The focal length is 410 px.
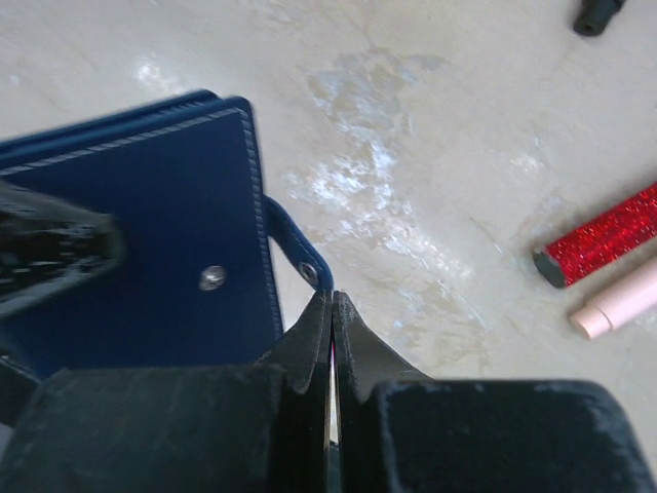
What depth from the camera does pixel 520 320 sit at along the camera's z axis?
36.8 cm

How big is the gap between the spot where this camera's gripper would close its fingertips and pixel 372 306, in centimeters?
21.1

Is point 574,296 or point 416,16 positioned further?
point 574,296

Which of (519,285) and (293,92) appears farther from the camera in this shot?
(519,285)

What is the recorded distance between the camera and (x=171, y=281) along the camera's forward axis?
12.2 centimetres

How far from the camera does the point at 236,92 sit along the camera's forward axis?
327mm

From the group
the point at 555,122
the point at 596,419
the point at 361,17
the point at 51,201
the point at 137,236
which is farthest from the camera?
the point at 555,122

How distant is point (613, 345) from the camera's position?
1.240 feet

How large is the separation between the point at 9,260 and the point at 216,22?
30.2cm

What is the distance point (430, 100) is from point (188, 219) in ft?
0.923

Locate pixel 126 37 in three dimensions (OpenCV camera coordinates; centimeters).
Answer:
(-16.6, -17.0, 31.6)

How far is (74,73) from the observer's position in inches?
12.43

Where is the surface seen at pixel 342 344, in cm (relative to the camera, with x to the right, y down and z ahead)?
(0.1, 2.1, 9.4)

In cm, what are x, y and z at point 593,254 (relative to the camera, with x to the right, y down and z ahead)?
(21.1, 0.1, 32.8)

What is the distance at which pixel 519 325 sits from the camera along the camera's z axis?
1.208 ft

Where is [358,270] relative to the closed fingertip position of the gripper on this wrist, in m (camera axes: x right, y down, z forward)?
(0.021, -0.002, 0.202)

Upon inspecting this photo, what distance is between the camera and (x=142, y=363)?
0.129m

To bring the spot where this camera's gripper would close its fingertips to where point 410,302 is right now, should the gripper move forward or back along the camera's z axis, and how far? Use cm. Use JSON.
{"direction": "forward", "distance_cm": 20.8}

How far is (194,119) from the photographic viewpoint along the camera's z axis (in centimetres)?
10.6

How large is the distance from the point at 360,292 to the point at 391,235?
5.6 centimetres

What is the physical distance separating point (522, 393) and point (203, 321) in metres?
0.121

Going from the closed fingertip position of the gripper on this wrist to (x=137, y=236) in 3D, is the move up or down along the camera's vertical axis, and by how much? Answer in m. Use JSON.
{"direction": "up", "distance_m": 0.022}

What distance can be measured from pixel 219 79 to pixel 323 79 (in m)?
0.085

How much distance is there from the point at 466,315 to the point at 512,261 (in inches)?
2.52

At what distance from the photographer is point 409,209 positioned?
0.349 meters

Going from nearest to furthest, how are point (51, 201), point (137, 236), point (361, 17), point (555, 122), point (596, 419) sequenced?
point (596, 419) → point (51, 201) → point (137, 236) → point (361, 17) → point (555, 122)

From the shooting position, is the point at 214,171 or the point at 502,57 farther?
the point at 502,57
